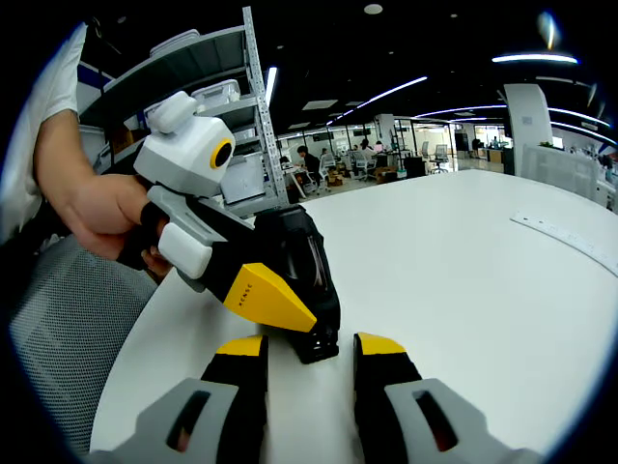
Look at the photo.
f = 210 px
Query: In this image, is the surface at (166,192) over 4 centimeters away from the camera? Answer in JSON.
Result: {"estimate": true}
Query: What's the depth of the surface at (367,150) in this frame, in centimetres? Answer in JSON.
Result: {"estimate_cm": 486}
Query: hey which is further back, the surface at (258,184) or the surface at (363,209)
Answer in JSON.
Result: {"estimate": "surface at (258,184)"}
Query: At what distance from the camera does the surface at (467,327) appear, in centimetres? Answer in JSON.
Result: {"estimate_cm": 10}
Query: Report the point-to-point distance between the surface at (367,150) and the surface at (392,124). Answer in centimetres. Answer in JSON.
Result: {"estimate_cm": 126}
